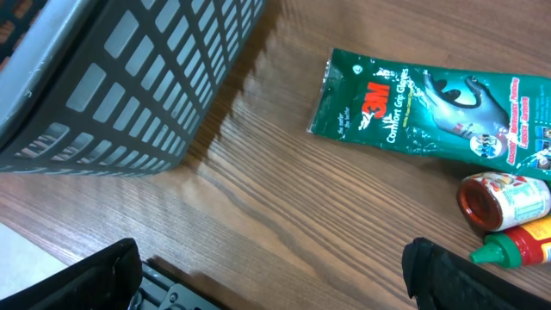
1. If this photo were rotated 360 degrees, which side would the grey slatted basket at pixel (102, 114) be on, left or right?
Left.
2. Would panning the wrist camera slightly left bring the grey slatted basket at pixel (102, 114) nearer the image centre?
Yes.
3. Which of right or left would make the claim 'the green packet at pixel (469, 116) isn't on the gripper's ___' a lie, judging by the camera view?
Right.
